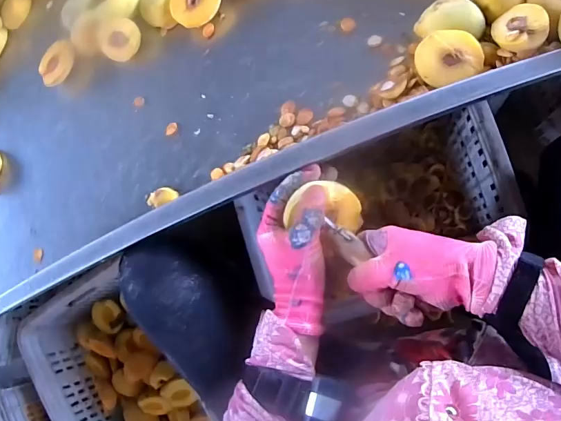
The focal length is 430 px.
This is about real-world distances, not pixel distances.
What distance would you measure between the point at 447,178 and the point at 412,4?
358 millimetres

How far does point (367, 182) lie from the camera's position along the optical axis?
729 mm

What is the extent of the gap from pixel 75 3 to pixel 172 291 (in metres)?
0.497

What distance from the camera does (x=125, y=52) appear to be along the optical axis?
50.6 cm

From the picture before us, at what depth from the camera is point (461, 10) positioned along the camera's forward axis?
0.377 meters

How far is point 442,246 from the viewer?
0.317m

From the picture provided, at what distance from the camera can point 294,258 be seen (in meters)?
0.363

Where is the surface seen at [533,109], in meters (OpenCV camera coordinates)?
(0.473, -0.200, 0.689)

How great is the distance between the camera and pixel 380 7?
0.441 meters

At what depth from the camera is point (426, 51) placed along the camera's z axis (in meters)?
0.364

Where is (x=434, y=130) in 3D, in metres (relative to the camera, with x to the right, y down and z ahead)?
(0.280, -0.150, 0.736)

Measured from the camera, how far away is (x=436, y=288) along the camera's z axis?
1.014 ft

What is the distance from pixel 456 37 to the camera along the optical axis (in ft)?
1.172

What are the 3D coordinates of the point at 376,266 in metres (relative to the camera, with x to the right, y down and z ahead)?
(0.076, 0.045, 0.332)

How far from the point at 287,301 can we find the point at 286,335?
0.030 m
